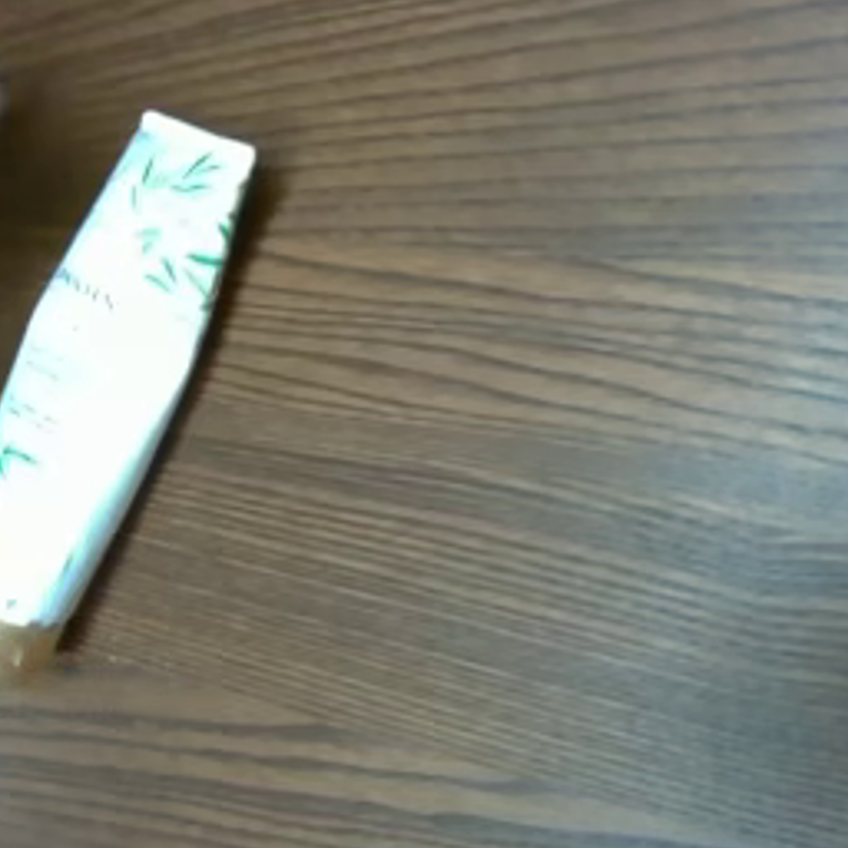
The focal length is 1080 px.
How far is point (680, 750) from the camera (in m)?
0.32
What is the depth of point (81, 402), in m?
0.38
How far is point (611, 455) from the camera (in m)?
0.33
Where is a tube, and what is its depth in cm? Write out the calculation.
Position in the image: (120, 316)
Edge pixels: (12, 375), (160, 434)
Span in the image = sqrt((160 - 12)^2 + (434 - 375)^2) = 159 px
True span: about 5.9 cm
Depth = focal length * true span / span in the image = 1080 * 5.9 / 159 = 40.1 cm
